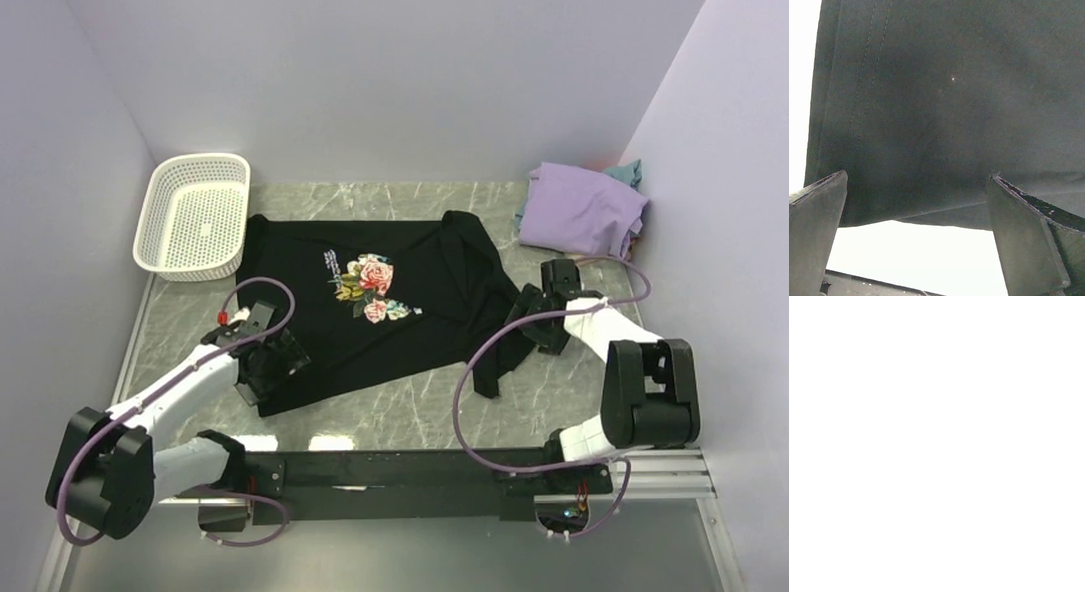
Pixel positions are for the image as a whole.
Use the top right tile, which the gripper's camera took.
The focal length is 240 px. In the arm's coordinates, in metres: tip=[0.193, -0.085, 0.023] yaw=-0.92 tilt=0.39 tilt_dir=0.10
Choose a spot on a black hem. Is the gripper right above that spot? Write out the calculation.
Black hem: pixel (873, 213)
Spot straight below the gripper: (911, 162)
Offset right in the image ~ -0.030 m
Offset up in the image ~ -0.041 m
Image right, in the arm's axes = (cos(yaw), sin(yaw)) = (cos(-0.92), sin(-0.92)) = (0.606, -0.796)
Image up, in the arm's axes = (-sin(yaw), cos(yaw)) = (0.796, 0.606)
Move = offset right * image right + offset up * image up = -0.030 * (0.606, -0.796) + (-0.041) * (0.796, 0.606) = (-0.051, -0.001) m
Target = tip + move = (0.193, -0.085) + (-0.051, -0.001) = (0.142, -0.086) m
Distance to move = sqrt((-0.051)**2 + (-0.001)**2) = 0.051 m
Lined up (within 0.02 m)? 0.051 >= 0.02, so no
